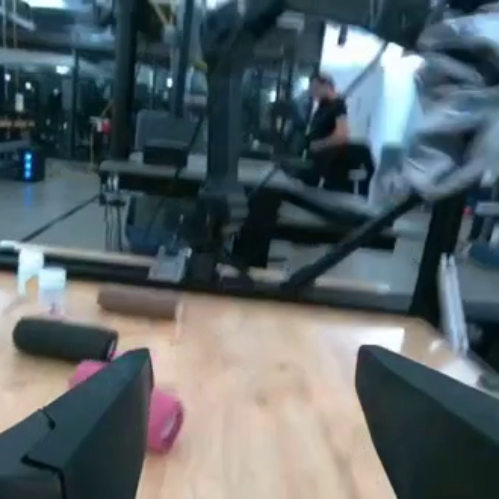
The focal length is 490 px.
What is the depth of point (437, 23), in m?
0.457
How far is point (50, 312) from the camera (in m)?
0.617
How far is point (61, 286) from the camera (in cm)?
61.0
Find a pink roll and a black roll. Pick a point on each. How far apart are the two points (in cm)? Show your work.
Pink roll: at (165, 422), depth: about 39.6 cm
Black roll: at (53, 339), depth: about 50.6 cm
Difference across the image: about 13.7 cm
Depth difference = 50.6 - 39.6 = 11.0 cm
Distance = sqrt(difference across the image^2 + depth difference^2) = sqrt(13.7^2 + 11.0^2) = 17.6 cm
